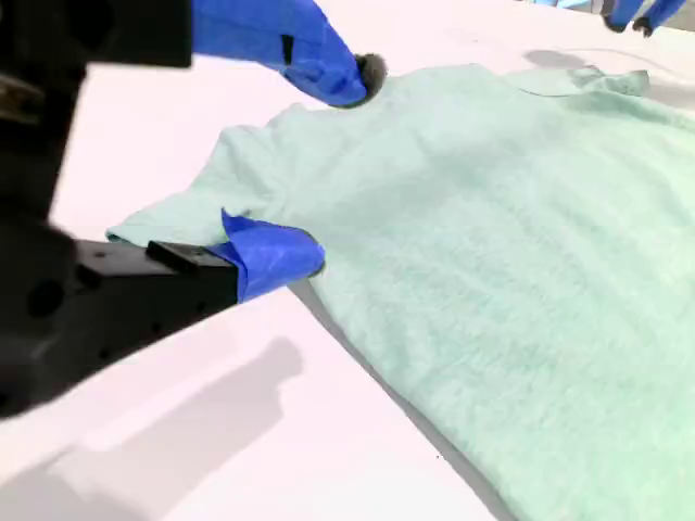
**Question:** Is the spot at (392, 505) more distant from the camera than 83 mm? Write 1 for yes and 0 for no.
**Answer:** 1

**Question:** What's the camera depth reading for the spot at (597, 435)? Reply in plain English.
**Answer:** The depth is 187 mm.

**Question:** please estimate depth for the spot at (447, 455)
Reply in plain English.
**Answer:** 181 mm.

